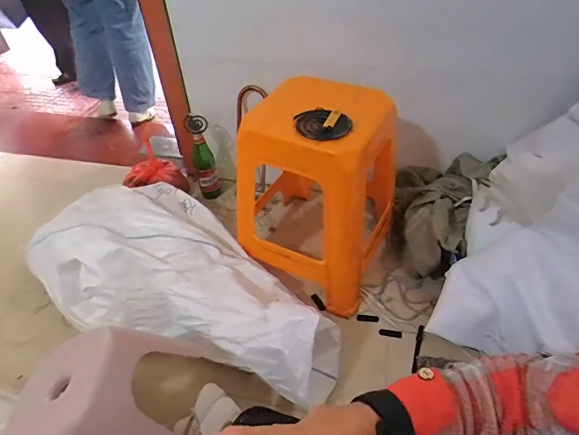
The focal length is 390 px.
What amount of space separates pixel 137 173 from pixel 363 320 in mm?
924

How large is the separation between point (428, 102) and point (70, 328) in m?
1.353

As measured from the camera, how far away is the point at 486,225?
1087 mm

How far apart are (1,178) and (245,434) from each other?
162.5cm

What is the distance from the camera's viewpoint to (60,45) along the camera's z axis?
2195 mm

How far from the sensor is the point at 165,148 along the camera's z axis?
170.1cm

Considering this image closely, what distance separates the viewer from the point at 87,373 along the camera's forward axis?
68.3 centimetres

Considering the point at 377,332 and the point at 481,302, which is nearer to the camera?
the point at 481,302

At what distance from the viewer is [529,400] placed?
1.075ft

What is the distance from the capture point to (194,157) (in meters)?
1.357

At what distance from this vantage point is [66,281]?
99.2 cm

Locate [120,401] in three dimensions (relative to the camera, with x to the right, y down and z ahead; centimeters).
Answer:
(-28.4, 30.9, 65.5)

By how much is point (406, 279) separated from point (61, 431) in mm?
889

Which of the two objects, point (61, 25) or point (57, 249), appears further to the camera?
point (61, 25)

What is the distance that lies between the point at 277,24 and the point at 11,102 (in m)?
1.781

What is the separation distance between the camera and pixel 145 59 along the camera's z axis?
5.699 feet

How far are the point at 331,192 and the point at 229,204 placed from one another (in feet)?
2.185

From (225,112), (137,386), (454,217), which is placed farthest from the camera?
(225,112)

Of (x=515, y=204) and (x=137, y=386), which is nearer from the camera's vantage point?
(x=137, y=386)

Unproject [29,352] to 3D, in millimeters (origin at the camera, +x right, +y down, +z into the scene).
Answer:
(-657, 341, 989)

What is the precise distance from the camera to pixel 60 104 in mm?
2166

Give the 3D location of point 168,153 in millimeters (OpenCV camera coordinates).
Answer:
(-511, -268, 1650)

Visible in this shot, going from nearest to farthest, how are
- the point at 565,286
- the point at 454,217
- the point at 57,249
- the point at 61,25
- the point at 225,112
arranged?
the point at 565,286, the point at 57,249, the point at 454,217, the point at 225,112, the point at 61,25
